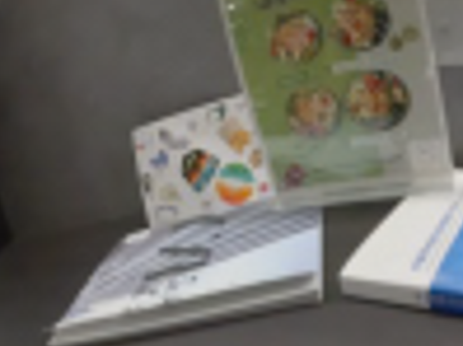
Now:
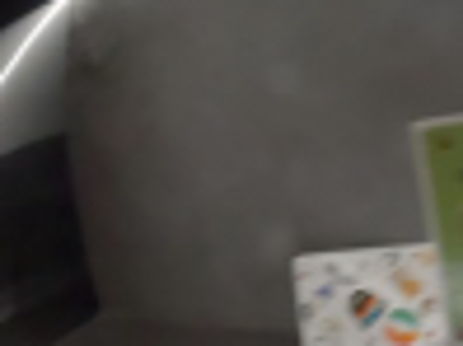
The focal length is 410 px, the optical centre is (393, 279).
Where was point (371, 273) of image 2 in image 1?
[201, 132]
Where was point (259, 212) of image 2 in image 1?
[110, 98]
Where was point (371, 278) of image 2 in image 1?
[202, 137]
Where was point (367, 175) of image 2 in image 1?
[193, 34]
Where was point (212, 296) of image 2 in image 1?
[86, 193]
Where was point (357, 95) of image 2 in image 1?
out of view
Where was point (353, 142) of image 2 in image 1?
[180, 7]
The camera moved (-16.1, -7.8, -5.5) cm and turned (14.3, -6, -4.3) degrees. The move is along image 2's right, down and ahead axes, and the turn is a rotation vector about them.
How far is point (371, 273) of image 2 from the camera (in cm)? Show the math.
Match in image 1: (201, 132)
Lens distortion: too large to triangulate
Depth by eye ~ 59.2 cm
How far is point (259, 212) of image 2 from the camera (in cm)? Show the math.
Match in image 1: (110, 98)
Lens distortion: too large to triangulate
Depth by eye ~ 65.0 cm
